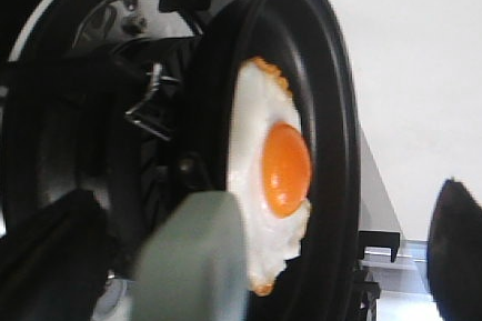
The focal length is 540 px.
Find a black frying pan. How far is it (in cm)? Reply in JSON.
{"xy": [284, 22], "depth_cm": 25.2}
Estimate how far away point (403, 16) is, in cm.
55.3
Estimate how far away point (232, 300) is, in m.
0.102
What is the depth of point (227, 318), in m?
0.095
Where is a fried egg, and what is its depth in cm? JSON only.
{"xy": [269, 169], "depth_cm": 22.2}
